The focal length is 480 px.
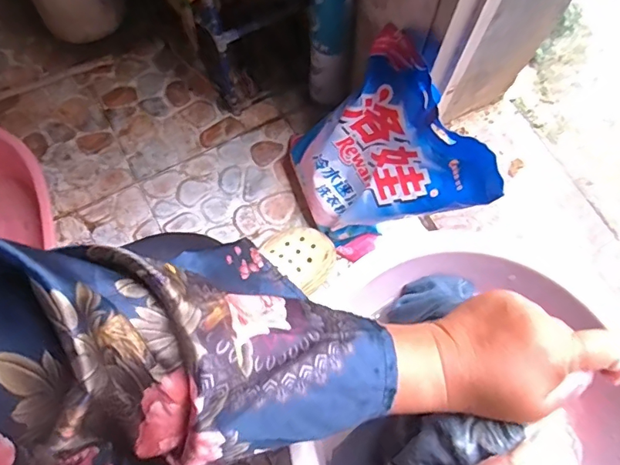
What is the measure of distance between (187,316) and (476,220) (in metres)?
0.678

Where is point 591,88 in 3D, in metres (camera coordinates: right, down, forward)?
(0.572, -0.294, 0.980)

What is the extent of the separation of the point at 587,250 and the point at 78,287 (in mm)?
814

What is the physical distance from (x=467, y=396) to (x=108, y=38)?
94.6 cm

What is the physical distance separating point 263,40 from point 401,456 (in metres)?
0.796

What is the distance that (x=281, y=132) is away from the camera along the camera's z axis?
2.953ft

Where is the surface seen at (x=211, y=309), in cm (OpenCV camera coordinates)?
(-5.2, 4.1, 25.6)

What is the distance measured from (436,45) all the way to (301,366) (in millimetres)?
459

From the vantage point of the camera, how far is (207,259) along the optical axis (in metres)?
0.346

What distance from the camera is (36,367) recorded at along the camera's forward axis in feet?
0.635

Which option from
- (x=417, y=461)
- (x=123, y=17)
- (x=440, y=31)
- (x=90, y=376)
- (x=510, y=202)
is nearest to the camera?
(x=90, y=376)

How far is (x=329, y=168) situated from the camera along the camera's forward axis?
30.32 inches

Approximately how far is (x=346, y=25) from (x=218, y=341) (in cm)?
60.9

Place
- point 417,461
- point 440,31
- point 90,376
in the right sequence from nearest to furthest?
1. point 90,376
2. point 417,461
3. point 440,31

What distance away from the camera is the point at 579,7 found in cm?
104.6

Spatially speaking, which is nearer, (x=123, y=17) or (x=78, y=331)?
(x=78, y=331)

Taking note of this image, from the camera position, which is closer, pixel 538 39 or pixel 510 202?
pixel 538 39

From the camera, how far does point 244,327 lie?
26.6 cm

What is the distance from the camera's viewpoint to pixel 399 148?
0.711m

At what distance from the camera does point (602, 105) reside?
967 mm

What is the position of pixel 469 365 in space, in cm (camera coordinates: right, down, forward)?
(10.0, 8.3, 30.3)

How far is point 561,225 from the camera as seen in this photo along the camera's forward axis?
819 millimetres
